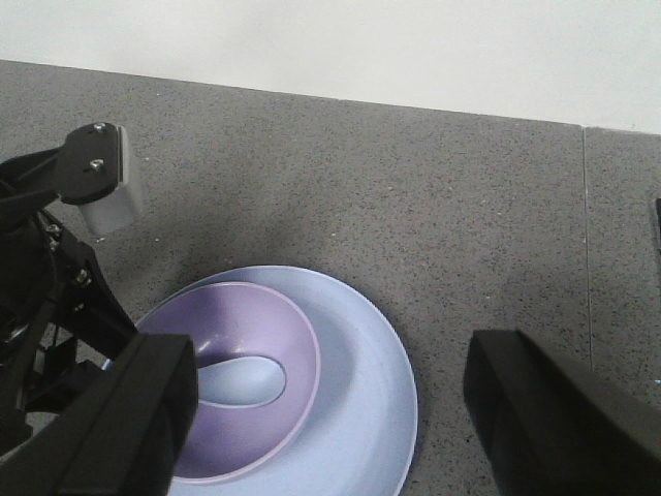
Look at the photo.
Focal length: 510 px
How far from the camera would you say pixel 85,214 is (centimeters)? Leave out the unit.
22.3

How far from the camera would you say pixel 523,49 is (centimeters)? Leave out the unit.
51.7

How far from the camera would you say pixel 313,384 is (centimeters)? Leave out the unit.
32.7

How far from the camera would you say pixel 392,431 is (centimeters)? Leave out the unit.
33.6

